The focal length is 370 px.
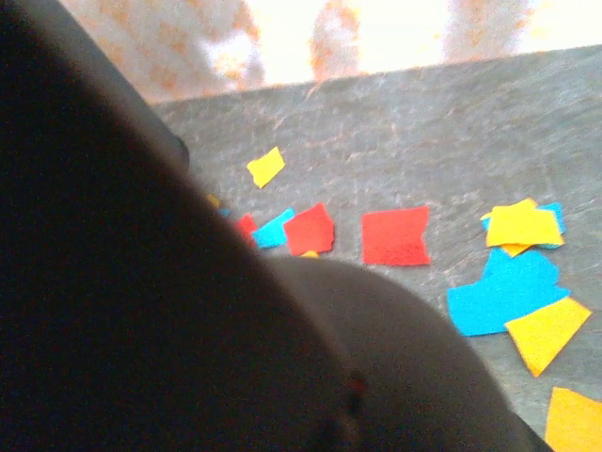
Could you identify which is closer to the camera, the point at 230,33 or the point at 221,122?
the point at 230,33

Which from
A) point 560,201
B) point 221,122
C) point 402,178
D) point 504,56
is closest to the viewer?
point 560,201

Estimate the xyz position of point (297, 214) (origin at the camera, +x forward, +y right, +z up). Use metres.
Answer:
(0.419, -0.008, 0.010)

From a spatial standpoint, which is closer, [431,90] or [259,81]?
[431,90]

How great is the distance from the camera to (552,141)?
36.3cm

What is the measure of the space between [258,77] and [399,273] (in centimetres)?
40.3

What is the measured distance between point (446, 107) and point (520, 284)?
0.23 m

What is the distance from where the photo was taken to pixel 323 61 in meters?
0.53

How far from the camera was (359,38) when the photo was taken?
0.48m

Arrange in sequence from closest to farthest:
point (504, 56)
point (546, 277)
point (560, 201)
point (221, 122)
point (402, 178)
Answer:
point (546, 277) → point (560, 201) → point (402, 178) → point (504, 56) → point (221, 122)

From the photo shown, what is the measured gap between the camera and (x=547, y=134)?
36.9 cm

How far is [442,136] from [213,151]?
0.32m

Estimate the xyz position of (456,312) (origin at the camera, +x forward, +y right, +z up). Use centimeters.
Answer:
(30.4, 12.6, -7.4)

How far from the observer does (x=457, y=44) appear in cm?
45.4

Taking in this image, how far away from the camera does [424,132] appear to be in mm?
424

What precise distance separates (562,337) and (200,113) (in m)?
0.56

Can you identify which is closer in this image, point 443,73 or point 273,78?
point 443,73

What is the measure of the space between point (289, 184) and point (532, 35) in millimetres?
332

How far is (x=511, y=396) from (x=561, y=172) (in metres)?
0.21

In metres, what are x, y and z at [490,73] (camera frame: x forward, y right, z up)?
(0.440, 0.224, 0.179)

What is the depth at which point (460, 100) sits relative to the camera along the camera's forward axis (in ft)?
1.42

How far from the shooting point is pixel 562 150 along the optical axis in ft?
1.16

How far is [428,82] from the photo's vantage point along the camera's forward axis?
46.7 centimetres
